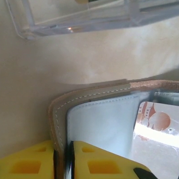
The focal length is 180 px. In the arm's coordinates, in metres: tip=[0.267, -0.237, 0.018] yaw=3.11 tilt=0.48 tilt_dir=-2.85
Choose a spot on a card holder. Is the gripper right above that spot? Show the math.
Card holder: at (98, 119)
Spot straight below the gripper: (64, 149)
Offset right in the image ~ 0.023 m
Offset up in the image ~ 0.011 m
Image right, in the arm's axes = (cos(yaw), sin(yaw)) = (cos(3.11), sin(3.11)) = (-1.000, 0.032)
Image up, in the arm's axes = (-sin(yaw), cos(yaw)) = (-0.032, -1.000)
Move = offset right * image right + offset up * image up = 0.023 * (-1.000, 0.032) + 0.011 * (-0.032, -1.000) = (-0.023, -0.010) m
Goal = tip + move = (0.267, -0.237) + (-0.023, -0.010) = (0.244, -0.247) m
Length of the move = sqrt((-0.023)**2 + (-0.010)**2) = 0.025 m
Lined up (within 0.02 m)? 0.025 >= 0.02, so no
